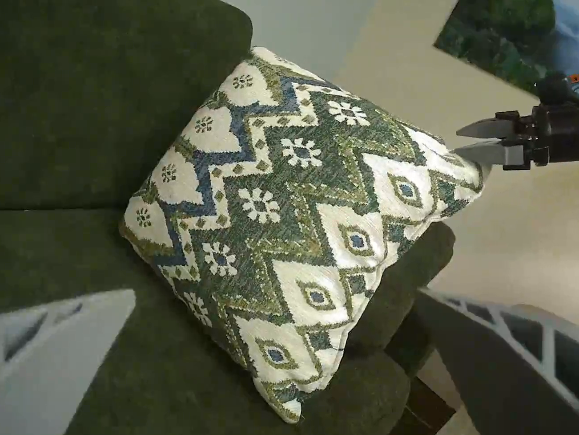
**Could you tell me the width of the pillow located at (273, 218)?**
33.6 cm

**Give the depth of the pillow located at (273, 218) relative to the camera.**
52.7 cm

